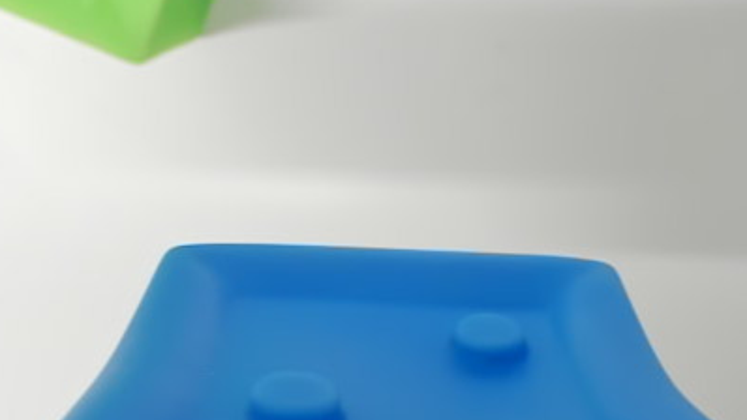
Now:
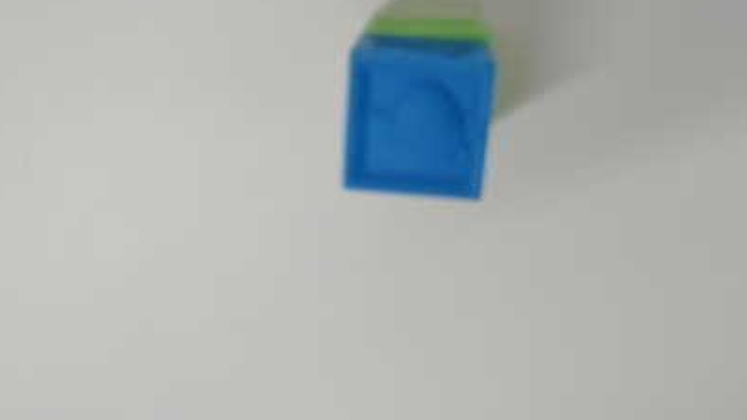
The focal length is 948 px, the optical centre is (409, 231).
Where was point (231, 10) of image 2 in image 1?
out of view
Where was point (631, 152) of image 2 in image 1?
[468, 185]
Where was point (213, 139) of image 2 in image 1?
out of view
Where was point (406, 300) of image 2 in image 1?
out of view
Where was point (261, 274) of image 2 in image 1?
out of view
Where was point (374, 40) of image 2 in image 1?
out of view
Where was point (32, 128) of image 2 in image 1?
out of view
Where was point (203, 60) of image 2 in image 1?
out of view
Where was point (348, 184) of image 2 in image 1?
out of view
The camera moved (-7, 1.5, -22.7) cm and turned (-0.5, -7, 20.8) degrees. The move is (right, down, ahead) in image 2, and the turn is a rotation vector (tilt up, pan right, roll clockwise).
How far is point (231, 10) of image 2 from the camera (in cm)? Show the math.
In image 1: out of view, so can't triangulate
Depth by eye: about 44.7 cm
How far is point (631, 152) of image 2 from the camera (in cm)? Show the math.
In image 1: (468, 185)
Lens distortion: small
Corrected for the turn = (468, 185) rotated by (0.5, 7, -20.8) degrees = (561, 137)
Shift in x = 561 - 631 = -70 px
Pixels from centre = 561 - 409 = 152 px
Depth = (focal length * move right - pixels from centre * move ahead) / shift = (948 * (-7) - 152 * (-22.7)) / (-70) = (-6636 - (-3450.4)) / (-70) = -3185.6 / (-70) = 45.5 cm
